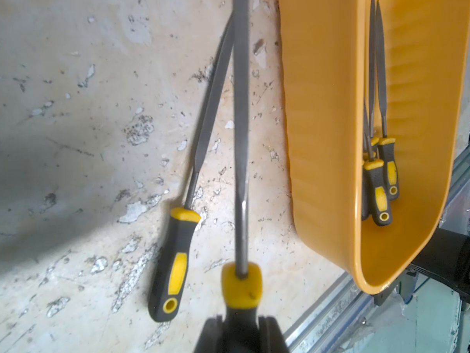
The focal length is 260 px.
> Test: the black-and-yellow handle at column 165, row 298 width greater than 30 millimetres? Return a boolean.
False
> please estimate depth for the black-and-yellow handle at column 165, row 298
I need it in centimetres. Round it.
Close to 14 centimetres.
